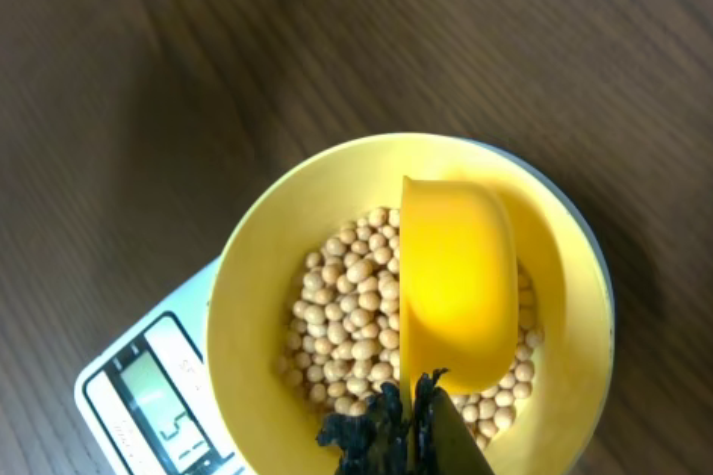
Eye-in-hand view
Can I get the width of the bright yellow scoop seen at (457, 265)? Around 2.8cm, I'd say.
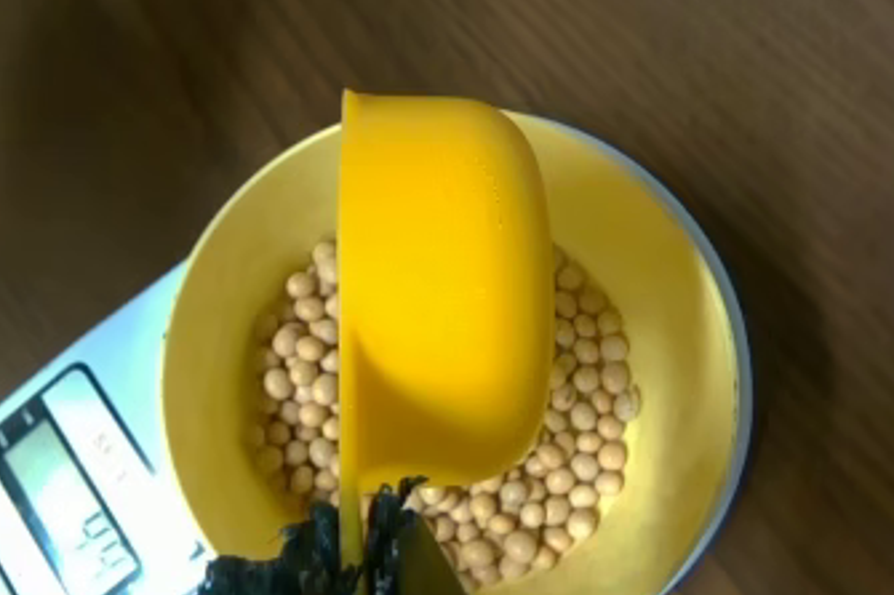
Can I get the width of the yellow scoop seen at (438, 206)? Around 2.9cm, I'd say.
